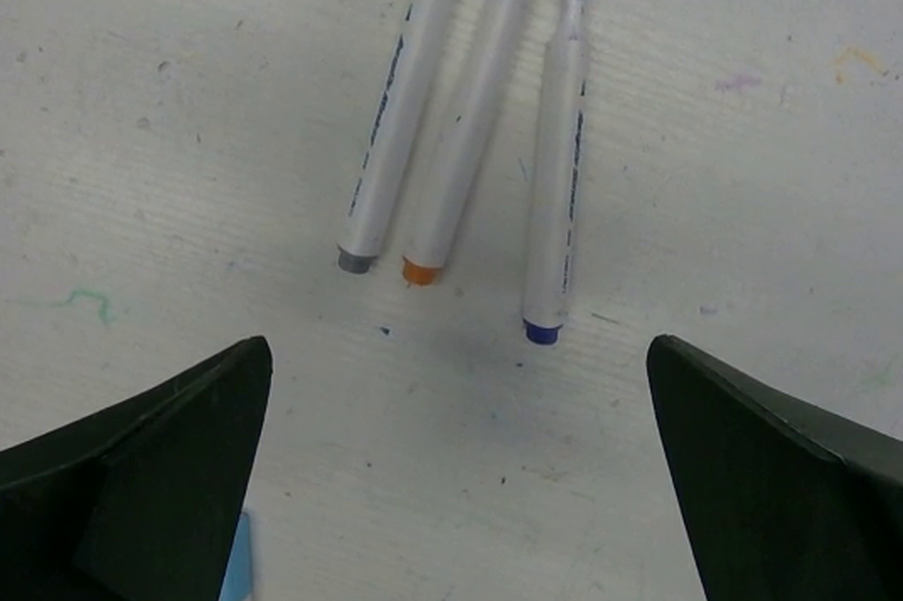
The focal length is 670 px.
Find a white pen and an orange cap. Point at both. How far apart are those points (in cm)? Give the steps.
White pen: at (474, 105), depth ≈ 19.4 cm
Orange cap: at (422, 276), depth ≈ 20.3 cm
Offset across the image ≈ 5.3 cm
Depth offset = 20.3 − 19.4 = 0.9 cm
Distance = √(offset across the image² + depth offset²) = √(5.3² + 0.9²) = 5.4 cm
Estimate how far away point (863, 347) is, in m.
0.214
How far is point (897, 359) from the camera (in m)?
0.214
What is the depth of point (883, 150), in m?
0.202
